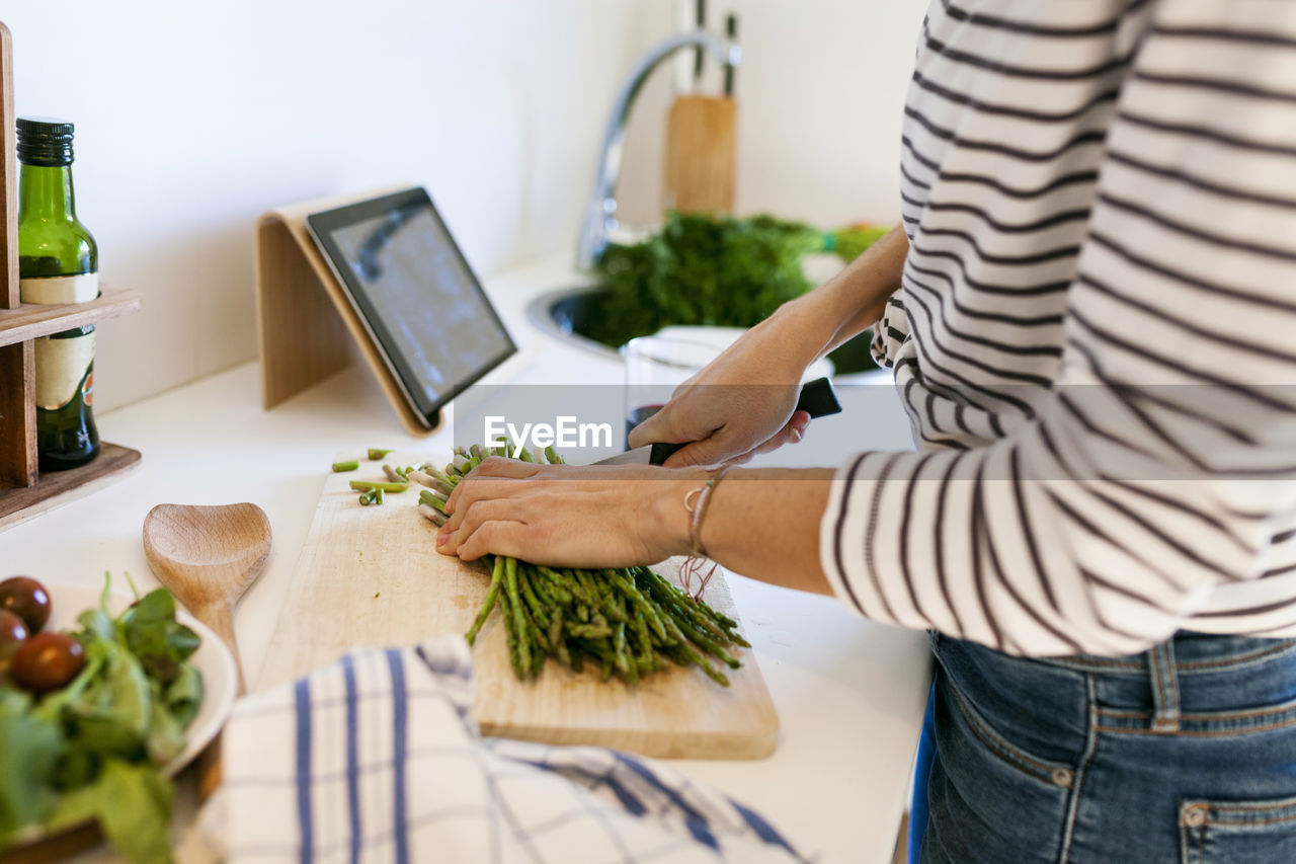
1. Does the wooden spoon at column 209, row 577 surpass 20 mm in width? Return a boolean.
True
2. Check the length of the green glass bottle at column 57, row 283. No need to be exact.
224 mm
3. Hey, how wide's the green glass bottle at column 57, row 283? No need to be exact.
48 mm
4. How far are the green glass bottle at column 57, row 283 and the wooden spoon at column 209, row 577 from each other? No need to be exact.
231 mm
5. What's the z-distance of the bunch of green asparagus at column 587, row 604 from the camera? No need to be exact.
839 mm
